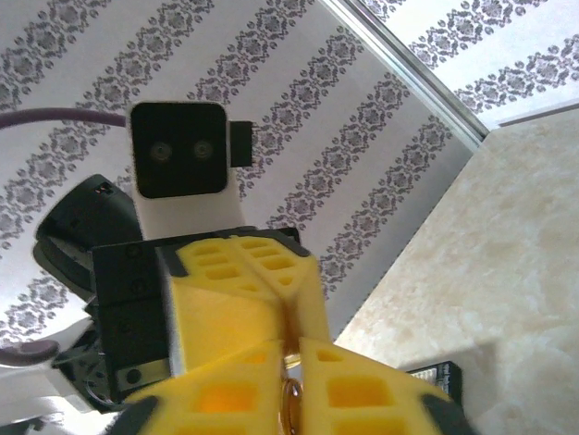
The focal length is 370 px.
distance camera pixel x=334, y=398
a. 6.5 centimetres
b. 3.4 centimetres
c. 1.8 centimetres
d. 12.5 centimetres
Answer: a
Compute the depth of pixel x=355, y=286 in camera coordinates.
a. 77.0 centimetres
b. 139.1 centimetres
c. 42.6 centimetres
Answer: a
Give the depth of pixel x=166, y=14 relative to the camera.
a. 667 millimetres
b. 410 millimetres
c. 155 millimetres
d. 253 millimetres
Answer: a
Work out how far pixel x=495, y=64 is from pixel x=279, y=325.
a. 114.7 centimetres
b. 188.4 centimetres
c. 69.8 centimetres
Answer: c
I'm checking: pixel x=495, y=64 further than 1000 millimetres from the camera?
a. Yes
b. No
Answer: b
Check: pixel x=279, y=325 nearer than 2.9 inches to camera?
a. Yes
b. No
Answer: b
